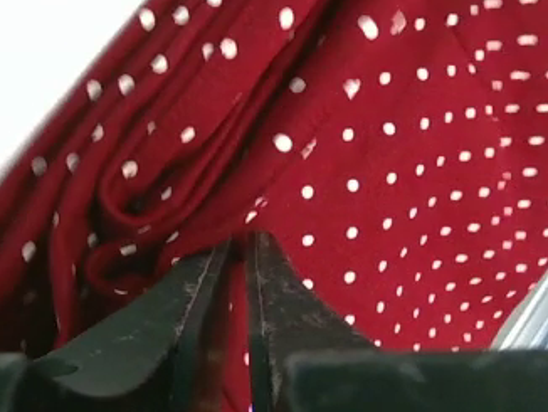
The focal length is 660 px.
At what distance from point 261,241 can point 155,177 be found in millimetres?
26

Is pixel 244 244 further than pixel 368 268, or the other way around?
pixel 368 268

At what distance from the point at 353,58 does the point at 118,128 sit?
0.054 m

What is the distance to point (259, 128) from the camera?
0.139 m

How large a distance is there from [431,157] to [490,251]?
0.062 m

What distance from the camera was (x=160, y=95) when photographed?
12.2 centimetres

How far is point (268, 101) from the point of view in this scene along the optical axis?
13.8cm

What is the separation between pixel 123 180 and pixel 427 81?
94mm

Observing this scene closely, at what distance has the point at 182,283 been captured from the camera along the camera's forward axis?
118mm

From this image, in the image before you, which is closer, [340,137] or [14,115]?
[14,115]

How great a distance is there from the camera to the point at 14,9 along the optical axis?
0.100 meters

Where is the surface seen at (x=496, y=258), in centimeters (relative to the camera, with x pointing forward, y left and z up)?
(23.9, -8.0, -1.8)

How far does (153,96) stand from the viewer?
121mm

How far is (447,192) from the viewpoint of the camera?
0.206 meters

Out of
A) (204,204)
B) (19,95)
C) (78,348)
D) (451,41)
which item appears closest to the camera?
(78,348)

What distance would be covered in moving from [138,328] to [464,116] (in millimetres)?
132

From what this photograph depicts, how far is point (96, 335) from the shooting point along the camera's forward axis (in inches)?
3.48

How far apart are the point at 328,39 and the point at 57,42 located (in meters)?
0.059

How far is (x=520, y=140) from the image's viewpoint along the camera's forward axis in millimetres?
214

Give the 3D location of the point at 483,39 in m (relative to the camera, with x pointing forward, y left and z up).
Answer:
(0.185, -0.059, 0.048)

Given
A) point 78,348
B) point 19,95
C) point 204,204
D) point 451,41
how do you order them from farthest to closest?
point 451,41, point 204,204, point 19,95, point 78,348

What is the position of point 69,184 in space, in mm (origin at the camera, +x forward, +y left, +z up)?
(115, 36, 4)

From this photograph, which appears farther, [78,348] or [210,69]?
[210,69]
